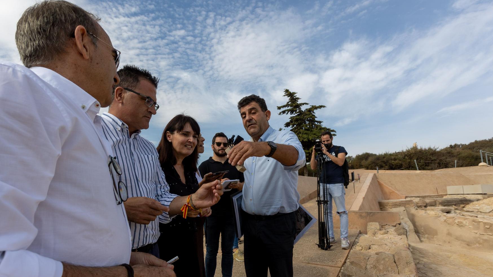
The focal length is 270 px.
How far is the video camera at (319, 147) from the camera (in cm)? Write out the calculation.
Opposite edges: (313, 146), (329, 146)
Physical size ≈ 30.6 cm
Size in pixels = 329 - 313 = 16 px
Depth = focal length × physical size / size in pixels = 270 × 30.6 / 16 = 516.4 cm
